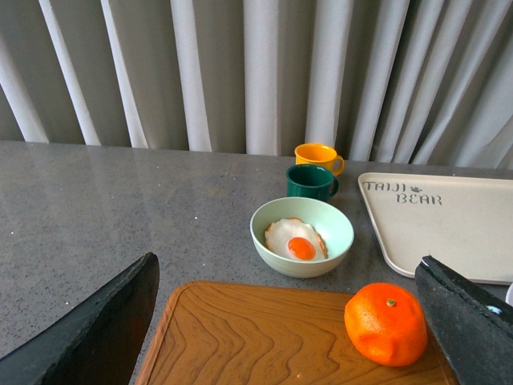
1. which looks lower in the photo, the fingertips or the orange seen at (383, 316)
the orange seen at (383, 316)
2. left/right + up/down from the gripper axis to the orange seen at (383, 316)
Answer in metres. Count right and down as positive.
0.104, 0.161
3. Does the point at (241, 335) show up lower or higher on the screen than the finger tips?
lower
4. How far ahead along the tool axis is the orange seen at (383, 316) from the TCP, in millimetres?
112
